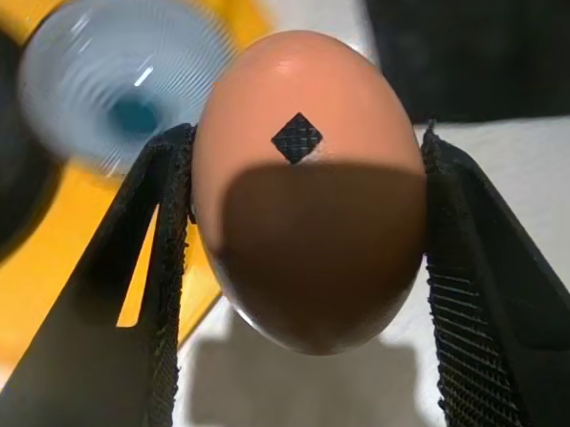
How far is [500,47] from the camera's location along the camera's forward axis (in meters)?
0.440

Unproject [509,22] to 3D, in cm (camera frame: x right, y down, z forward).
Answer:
(16.1, -13.8, 44.9)

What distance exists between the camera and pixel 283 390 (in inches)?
13.23

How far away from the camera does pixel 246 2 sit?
1.345 ft

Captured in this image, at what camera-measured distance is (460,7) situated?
0.445 metres

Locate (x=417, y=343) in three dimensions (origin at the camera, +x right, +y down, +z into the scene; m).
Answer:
(0.074, 0.073, 0.360)

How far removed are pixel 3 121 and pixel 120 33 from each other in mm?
84

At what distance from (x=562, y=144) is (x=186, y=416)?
299 millimetres

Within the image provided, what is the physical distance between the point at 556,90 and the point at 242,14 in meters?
0.223

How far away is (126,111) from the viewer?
0.362 metres

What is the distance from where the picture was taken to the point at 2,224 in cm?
33.0

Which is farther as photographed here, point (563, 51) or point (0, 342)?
point (563, 51)

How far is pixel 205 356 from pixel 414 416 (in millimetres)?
118

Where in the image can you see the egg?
(306, 191)

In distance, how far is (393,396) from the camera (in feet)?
1.136

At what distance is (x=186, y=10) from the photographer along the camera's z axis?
344 millimetres
